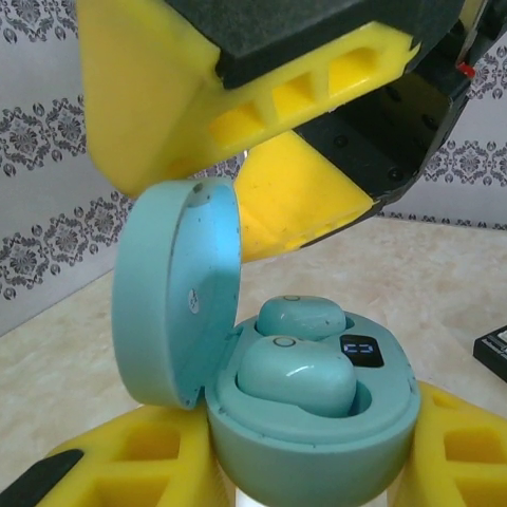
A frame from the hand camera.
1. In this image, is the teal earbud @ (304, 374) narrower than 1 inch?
yes
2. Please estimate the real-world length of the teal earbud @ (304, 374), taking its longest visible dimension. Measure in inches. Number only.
0.8
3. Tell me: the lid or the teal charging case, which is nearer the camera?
teal charging case
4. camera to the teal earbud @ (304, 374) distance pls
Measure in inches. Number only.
2.7
